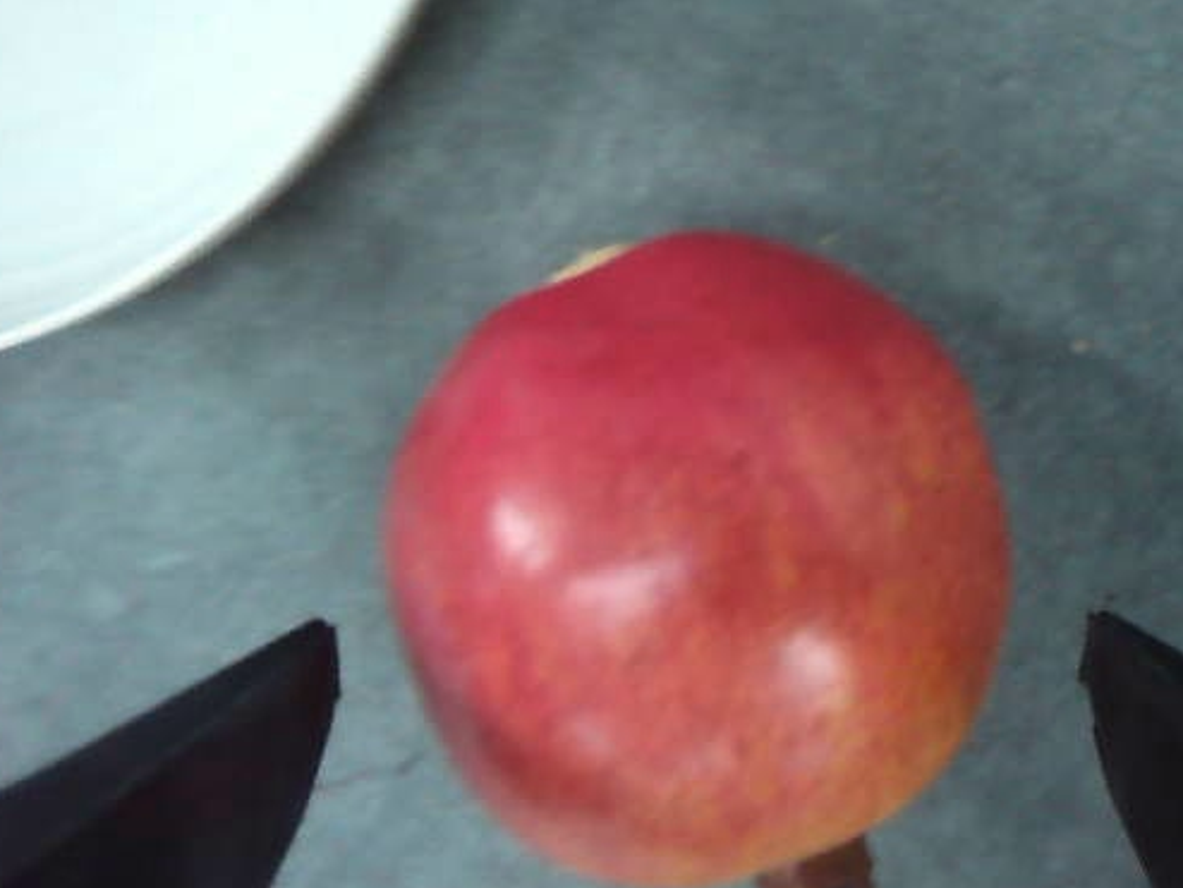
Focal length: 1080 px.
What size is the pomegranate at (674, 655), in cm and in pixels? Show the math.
True span ≈ 7.6 cm
Edge pixels: (625, 884), (764, 240)
Span in the image = √((764 − 625)² + (884 − 240)²) = 659 px
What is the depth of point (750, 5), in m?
0.183
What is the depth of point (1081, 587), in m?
0.173
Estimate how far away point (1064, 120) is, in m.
0.178
